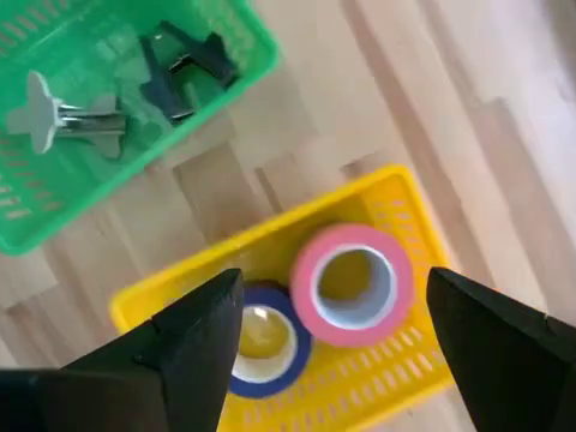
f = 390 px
lateral and vertical TCP move to the green bin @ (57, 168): 15.2 cm left, then 0.5 cm up.
lateral and vertical TCP move to the pink tape roll: 1.9 cm right, then 6.6 cm down.
lateral and vertical TCP move to the grey staple remover: 12.3 cm left, then 3.7 cm up.
fingertip plane to the green bin: 12.0 cm.
TCP to the grey staple remover along tool axis: 8.3 cm.
